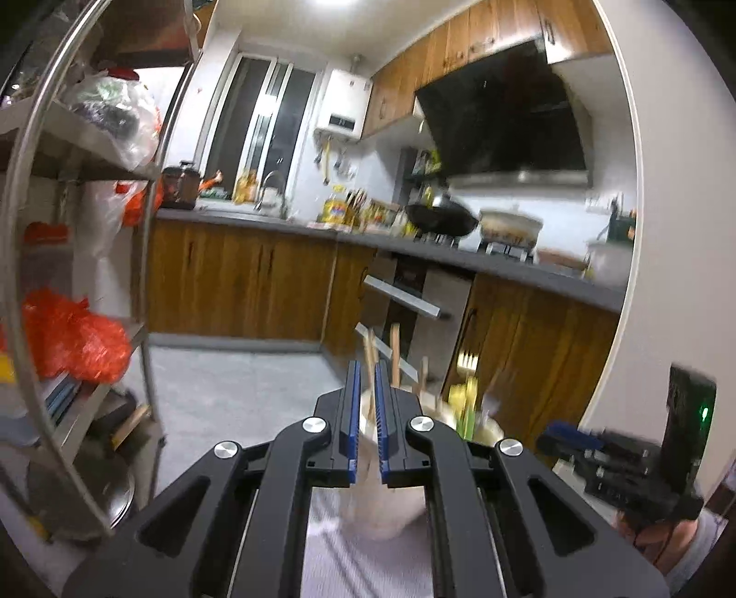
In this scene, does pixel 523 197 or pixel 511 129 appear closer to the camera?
pixel 511 129

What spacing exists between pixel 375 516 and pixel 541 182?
130.7 cm

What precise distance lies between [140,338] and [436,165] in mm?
1663

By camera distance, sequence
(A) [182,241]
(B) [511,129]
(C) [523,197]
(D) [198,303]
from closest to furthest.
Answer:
(B) [511,129], (C) [523,197], (A) [182,241], (D) [198,303]

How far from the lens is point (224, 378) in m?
1.252

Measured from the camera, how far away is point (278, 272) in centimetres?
152.0

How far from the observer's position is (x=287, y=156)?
6.407ft

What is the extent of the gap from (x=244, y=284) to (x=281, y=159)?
3.694 feet

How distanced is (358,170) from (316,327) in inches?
49.16

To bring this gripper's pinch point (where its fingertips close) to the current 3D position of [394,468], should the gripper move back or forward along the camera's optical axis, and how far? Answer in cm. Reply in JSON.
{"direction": "back", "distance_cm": 6.4}

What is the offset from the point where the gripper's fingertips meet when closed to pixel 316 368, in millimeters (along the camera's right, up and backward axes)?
(-279, -348, -1461)

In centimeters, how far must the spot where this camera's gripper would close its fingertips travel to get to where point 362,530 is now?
19.8

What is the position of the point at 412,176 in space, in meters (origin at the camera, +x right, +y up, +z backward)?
(0.325, 0.847, -1.770)

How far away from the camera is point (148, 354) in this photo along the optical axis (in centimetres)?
65.4

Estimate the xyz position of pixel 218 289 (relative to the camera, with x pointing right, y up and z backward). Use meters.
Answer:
(-0.791, 0.071, -1.394)

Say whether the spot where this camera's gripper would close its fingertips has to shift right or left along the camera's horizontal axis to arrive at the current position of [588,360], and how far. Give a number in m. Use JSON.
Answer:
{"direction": "right", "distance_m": 0.419}

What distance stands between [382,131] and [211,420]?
1.888 m

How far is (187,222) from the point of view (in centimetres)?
122.7

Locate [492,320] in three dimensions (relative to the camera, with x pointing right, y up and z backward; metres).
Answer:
(0.309, -0.045, -0.635)

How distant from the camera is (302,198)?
6.502 feet

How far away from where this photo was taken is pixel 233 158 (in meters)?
1.785

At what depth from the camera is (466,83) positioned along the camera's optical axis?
0.957m

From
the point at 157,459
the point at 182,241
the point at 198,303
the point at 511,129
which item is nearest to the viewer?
the point at 157,459

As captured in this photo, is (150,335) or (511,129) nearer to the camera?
(511,129)

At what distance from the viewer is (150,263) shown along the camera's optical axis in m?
1.183

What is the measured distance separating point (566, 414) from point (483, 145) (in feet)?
3.985

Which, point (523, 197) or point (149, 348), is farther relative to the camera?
point (523, 197)
